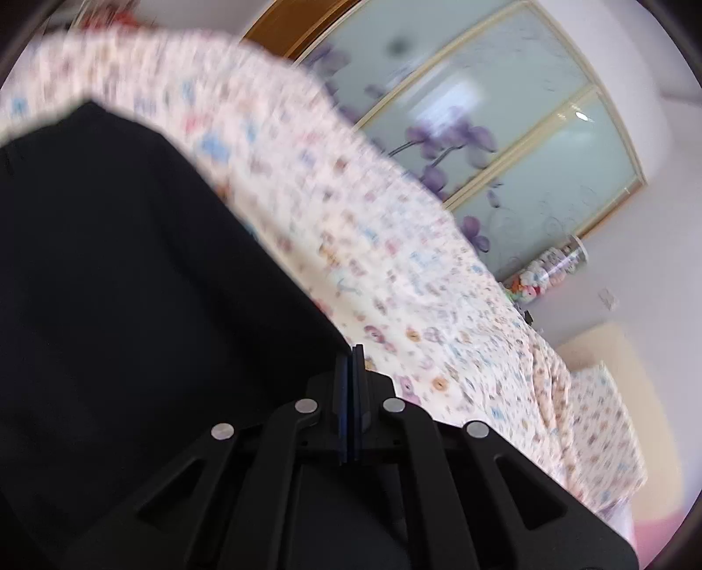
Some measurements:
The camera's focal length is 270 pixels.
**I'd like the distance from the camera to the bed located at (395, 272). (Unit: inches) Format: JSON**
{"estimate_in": 17.8}

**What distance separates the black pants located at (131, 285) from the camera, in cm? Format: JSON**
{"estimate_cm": 12.6}

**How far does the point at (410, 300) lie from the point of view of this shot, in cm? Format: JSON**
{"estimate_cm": 42.0}

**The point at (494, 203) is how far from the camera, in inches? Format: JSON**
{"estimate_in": 65.8}

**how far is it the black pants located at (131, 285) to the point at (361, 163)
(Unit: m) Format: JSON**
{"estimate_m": 0.625}

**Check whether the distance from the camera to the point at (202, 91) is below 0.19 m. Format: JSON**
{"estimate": false}

